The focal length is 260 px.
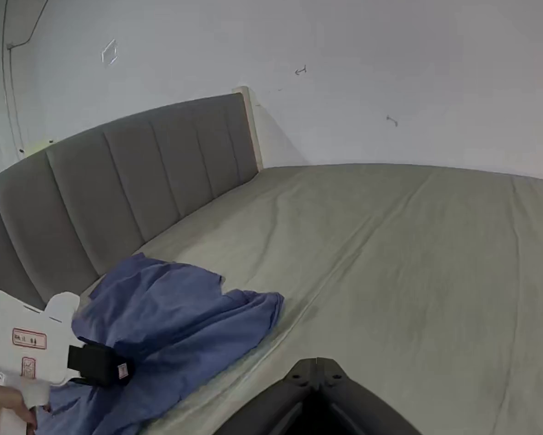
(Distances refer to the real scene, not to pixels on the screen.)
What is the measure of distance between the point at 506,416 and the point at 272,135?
115.1 cm

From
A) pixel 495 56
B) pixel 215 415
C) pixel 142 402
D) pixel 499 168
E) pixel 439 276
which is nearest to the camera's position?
pixel 215 415

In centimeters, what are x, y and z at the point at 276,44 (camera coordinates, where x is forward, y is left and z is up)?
(92.3, 0.8, 69.8)

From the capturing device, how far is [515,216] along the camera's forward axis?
16.09 inches

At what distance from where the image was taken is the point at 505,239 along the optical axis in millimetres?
352

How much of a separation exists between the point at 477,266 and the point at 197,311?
1.405 feet

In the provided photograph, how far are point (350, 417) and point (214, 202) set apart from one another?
0.863 metres

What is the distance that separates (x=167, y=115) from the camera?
0.746 meters

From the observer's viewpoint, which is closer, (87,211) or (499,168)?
(87,211)

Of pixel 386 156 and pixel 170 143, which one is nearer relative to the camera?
pixel 170 143

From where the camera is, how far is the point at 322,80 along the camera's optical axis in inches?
35.61

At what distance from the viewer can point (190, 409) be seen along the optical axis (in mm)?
230

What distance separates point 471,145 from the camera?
70.6cm

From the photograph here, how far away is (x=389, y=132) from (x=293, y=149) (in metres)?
0.408

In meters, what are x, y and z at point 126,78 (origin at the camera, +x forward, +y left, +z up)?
(1.429, 0.975, 0.924)

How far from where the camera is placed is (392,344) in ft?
0.815

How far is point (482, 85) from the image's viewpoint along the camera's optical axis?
1.971 ft

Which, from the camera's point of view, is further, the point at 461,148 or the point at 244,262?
the point at 461,148

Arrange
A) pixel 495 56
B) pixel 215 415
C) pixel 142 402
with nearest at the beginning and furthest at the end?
pixel 215 415 → pixel 142 402 → pixel 495 56

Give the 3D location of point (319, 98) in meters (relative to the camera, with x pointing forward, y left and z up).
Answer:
(0.940, -0.169, 0.463)

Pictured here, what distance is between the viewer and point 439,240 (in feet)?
1.314

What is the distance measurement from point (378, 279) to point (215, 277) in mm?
276

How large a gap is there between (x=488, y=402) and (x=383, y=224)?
38.7cm
